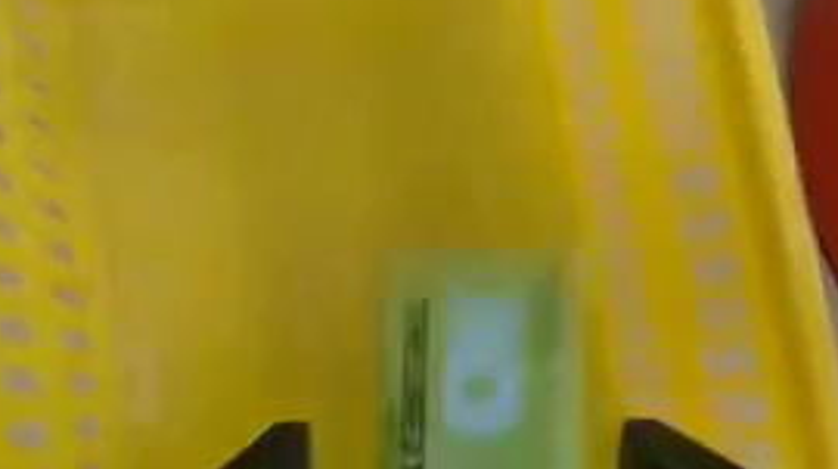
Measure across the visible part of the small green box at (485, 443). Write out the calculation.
Actual size ≈ 3.1 cm
Edges: (387, 445), (579, 442)
Size in pixels = sqrt((579 - 387)^2 + (445 - 442)^2) = 192 px
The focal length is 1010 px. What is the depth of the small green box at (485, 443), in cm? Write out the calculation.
Distance from the camera = focal length * actual size / size in pixels = 1010 * 3.1 / 192 = 16.3 cm
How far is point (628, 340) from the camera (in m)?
0.176
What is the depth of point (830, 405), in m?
0.135
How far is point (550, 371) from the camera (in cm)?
16.5
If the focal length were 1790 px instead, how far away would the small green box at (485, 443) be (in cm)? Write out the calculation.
Distance from the camera = focal length * actual size / size in pixels = 1790 * 3.1 / 192 = 28.9 cm
